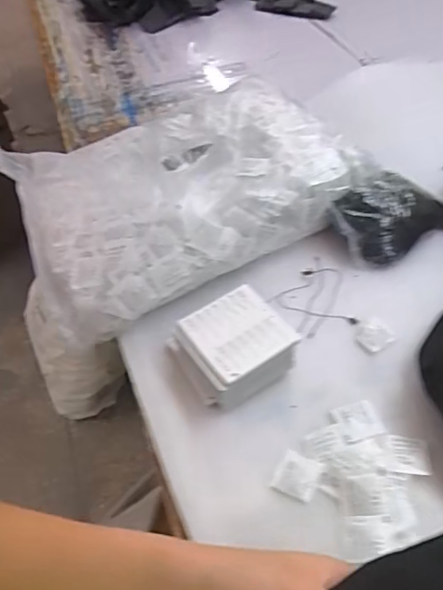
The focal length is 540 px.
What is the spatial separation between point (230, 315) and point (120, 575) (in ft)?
1.032

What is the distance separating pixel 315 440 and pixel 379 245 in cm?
26.9

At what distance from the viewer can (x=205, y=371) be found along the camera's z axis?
0.552 metres

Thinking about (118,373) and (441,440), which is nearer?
(441,440)

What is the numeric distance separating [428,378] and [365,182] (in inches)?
11.30

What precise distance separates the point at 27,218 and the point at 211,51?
81.7 centimetres

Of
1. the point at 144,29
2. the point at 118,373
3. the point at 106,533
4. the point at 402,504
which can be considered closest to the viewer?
the point at 106,533

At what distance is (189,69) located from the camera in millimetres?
1137

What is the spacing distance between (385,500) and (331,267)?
304 mm

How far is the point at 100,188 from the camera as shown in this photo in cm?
69.6

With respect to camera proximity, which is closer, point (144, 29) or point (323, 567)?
point (323, 567)

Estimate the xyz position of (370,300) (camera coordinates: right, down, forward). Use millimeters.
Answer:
(180, 6, 648)

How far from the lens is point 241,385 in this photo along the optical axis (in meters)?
0.551

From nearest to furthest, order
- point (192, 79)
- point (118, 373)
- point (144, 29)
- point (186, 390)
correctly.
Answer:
point (186, 390)
point (192, 79)
point (144, 29)
point (118, 373)

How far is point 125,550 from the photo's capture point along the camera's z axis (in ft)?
1.065

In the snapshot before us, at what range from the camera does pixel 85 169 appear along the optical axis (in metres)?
0.730

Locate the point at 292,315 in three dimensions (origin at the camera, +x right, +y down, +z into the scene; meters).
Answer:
(0.085, 0.025, 0.649)

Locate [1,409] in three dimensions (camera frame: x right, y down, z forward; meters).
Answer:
(-0.597, 0.311, 1.525)

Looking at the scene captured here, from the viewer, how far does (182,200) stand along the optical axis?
2.139 feet

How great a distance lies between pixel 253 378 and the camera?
1.810 feet

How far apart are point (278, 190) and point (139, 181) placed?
0.175 metres

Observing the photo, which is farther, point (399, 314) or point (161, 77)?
point (161, 77)

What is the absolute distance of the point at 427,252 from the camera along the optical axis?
0.691 m
